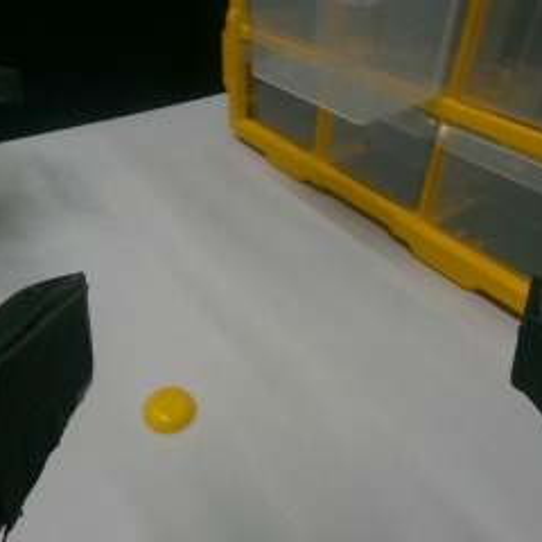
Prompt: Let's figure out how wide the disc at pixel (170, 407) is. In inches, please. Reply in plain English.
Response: The disc at pixel (170, 407) is roughly 1.1 in across.

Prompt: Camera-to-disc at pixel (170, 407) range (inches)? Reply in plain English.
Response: The disc at pixel (170, 407) has a depth from the camera of 10.8 in.

